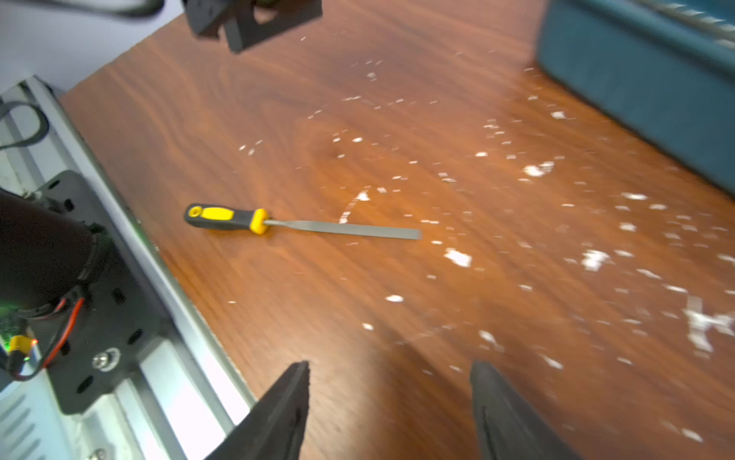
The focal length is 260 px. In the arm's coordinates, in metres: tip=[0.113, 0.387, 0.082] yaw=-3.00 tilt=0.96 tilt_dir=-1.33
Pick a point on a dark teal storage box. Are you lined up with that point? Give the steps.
Dark teal storage box: pixel (637, 79)
Spot straight below the gripper: (389, 378)
Gap right in the image ≈ 0.170 m
Gap up in the image ≈ 0.164 m
Image right, in the arm's axes = (cos(yaw), sin(yaw)) = (cos(-3.00), sin(-3.00)) = (-0.990, -0.141)
Image up, in the arm's axes = (-sin(yaw), cos(yaw)) = (0.141, -0.990)
Move = gap right × image right + gap up × image up = 0.170 × (-0.990, -0.141) + 0.164 × (0.141, -0.990) = (-0.145, -0.186) m
New position = tip + move = (0.113, 0.387) + (-0.145, -0.186) = (-0.032, 0.201) m
Length of the move = √((-0.145)² + (-0.186)²) = 0.236 m
Lined up (within 0.02 m)? 0.236 ≥ 0.02, so no
